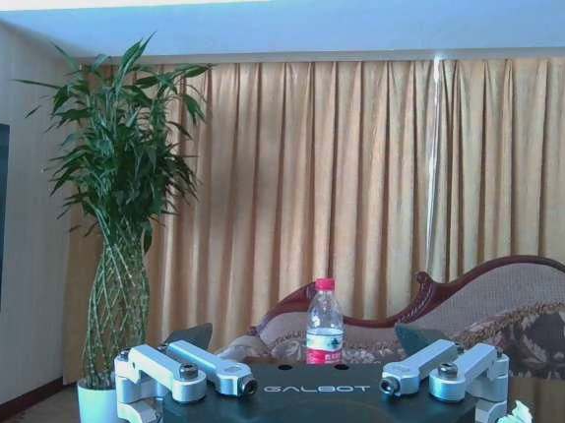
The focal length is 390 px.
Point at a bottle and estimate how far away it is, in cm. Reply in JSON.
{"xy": [323, 323], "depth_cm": 64.3}
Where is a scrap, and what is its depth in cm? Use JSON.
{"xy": [517, 422], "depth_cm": 54.6}
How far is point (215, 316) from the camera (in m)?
2.70
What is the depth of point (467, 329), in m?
1.79
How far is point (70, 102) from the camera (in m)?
2.49
